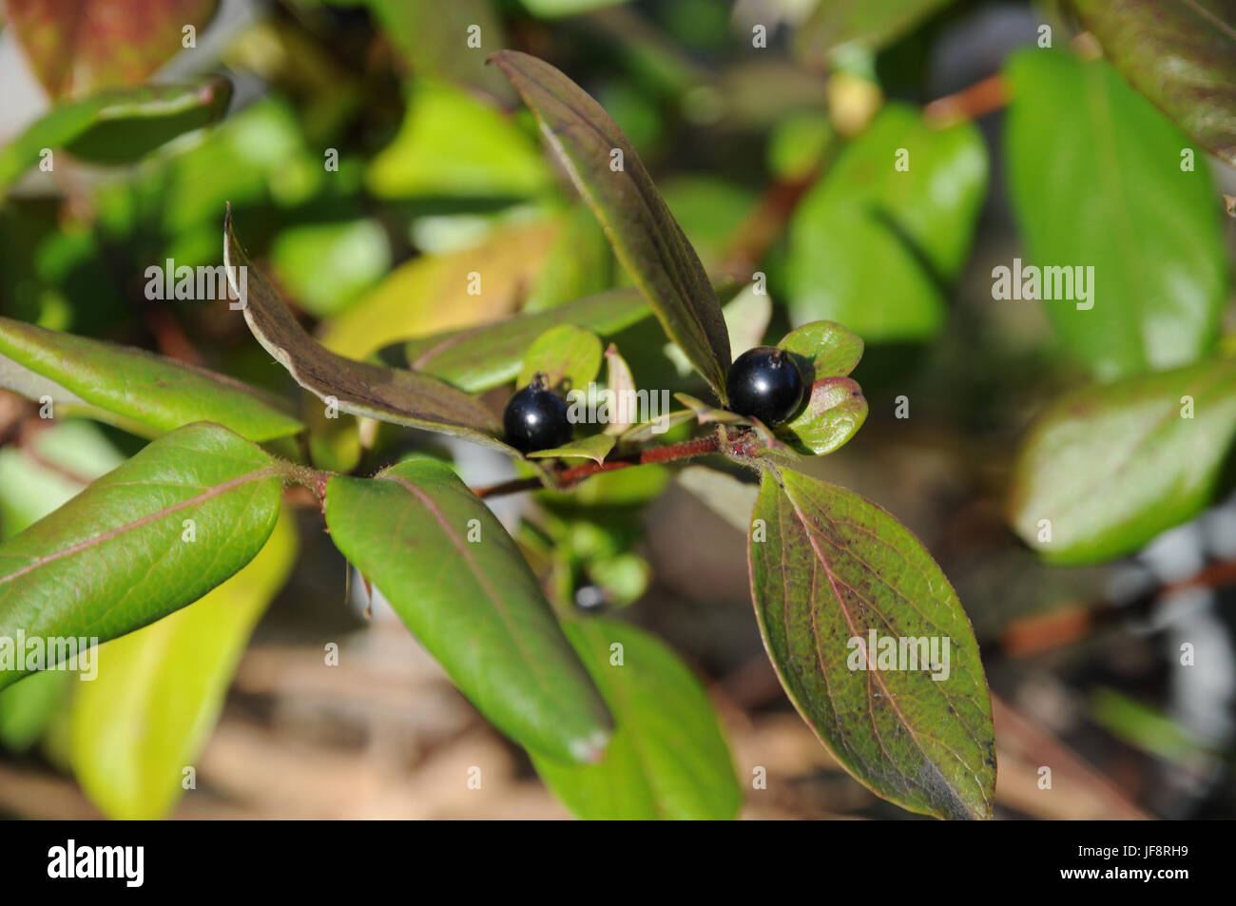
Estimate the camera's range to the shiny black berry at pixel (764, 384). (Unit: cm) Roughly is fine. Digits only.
11

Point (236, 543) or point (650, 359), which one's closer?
point (236, 543)

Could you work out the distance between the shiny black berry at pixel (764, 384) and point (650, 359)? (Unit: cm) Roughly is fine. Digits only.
3

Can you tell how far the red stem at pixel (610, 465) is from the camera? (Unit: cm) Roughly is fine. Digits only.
12

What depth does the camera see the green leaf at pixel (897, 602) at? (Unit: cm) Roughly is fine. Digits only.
12

